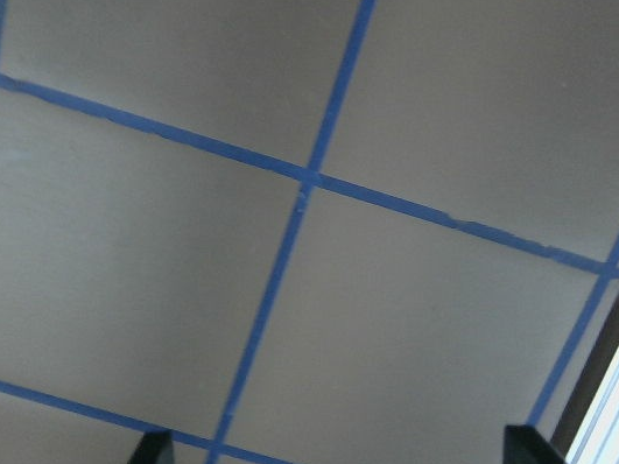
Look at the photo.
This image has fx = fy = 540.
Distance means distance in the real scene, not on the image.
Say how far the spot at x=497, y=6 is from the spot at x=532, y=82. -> roughly 5.7 cm
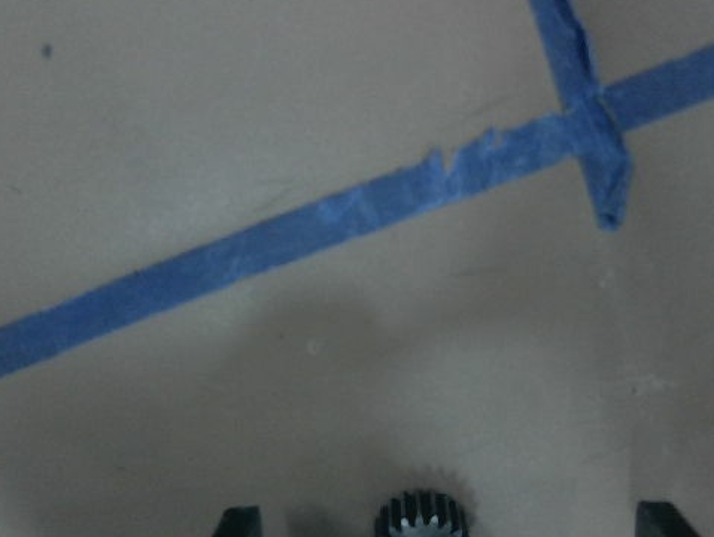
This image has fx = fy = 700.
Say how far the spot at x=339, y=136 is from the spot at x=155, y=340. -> roughly 6.1 cm
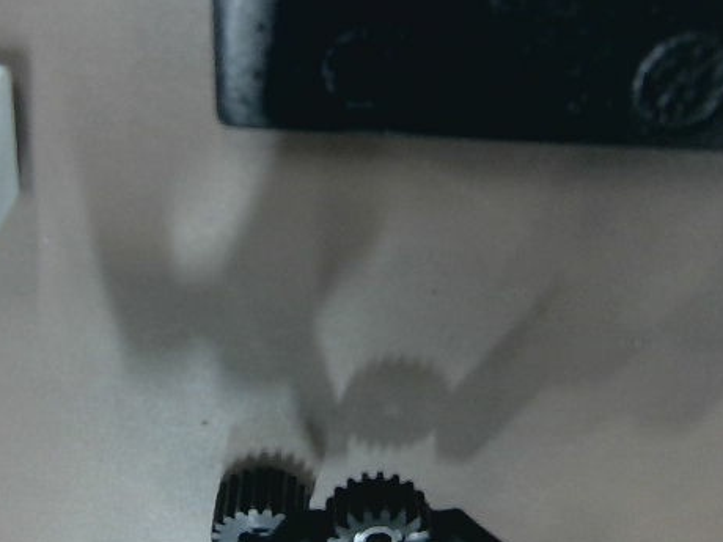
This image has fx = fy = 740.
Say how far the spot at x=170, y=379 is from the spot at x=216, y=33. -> roughly 8.0 cm
